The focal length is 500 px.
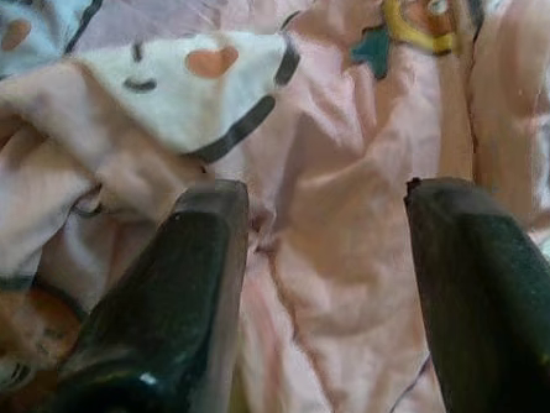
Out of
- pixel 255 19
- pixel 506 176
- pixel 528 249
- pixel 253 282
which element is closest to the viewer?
pixel 528 249

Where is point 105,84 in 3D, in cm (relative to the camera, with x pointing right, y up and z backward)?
(-9.7, 7.0, -28.2)

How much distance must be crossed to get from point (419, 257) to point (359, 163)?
0.628 feet

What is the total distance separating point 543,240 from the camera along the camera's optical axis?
0.266 m

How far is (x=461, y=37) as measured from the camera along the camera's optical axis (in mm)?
273

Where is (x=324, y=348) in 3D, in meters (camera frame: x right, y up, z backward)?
(0.028, -0.080, -0.283)

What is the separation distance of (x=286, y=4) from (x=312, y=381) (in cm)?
30.5

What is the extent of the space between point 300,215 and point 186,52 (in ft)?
0.395

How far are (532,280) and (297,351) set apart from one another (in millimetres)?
239

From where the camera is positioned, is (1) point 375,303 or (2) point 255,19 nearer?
(1) point 375,303

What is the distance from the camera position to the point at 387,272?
0.278 meters

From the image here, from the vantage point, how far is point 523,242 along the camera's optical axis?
2.57 inches

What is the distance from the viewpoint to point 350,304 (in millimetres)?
284

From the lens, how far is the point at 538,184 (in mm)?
257

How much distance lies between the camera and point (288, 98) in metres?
0.290

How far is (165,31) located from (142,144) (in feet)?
0.588

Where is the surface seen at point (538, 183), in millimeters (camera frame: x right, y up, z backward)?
(143, 12, -256)

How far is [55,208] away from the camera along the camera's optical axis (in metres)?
0.290

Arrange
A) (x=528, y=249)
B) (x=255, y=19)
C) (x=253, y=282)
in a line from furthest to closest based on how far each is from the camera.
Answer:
(x=255, y=19) > (x=253, y=282) > (x=528, y=249)

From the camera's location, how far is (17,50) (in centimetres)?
42.4

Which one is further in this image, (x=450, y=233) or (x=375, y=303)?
(x=375, y=303)

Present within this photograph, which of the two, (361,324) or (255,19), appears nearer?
(361,324)

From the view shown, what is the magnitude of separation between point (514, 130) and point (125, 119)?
217 millimetres
